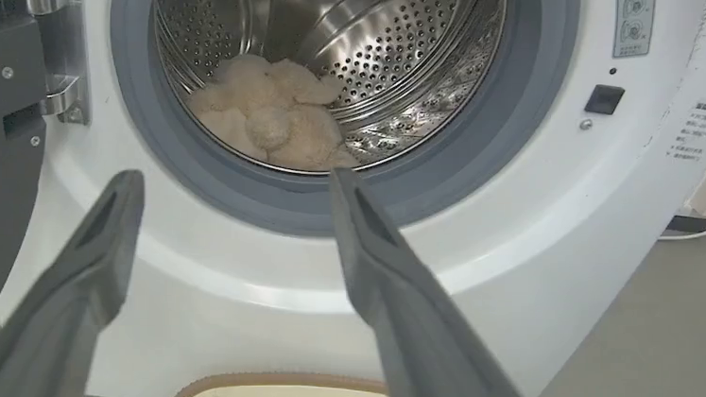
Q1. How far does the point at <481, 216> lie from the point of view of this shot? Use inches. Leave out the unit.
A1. 17.5

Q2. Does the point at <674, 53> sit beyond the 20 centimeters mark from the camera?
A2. yes

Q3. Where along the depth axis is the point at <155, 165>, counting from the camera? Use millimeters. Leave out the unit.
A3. 373

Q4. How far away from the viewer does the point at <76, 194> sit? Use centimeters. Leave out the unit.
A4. 36.0

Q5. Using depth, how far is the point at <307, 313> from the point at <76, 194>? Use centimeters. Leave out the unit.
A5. 24.7

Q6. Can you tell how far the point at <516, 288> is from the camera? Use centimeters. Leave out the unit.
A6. 47.2

